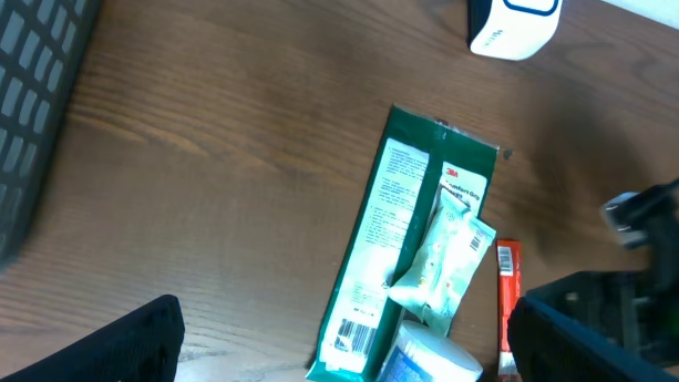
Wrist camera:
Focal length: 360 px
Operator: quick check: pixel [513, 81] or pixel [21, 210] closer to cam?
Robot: pixel [21, 210]
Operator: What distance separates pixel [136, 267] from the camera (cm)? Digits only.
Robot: 33.7
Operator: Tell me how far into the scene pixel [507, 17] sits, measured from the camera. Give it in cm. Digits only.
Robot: 39.8
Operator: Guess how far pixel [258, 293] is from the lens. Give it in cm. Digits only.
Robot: 35.8
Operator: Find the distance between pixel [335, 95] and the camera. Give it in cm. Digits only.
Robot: 40.3
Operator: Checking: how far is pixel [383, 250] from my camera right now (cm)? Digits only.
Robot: 37.6
